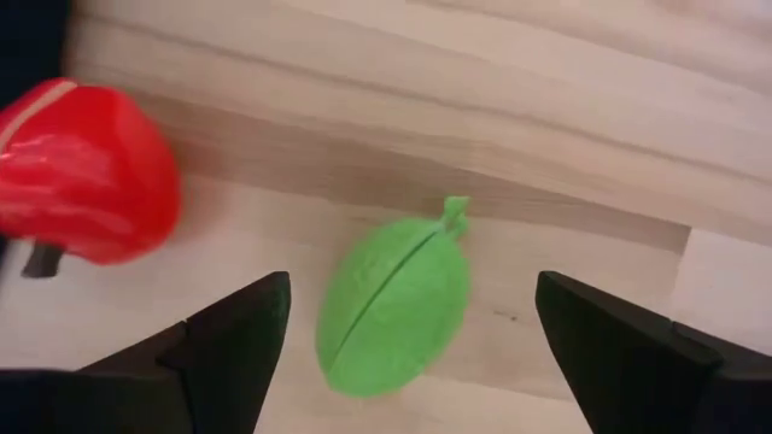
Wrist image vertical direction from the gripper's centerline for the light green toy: down
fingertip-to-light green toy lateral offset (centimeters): left by 0.6
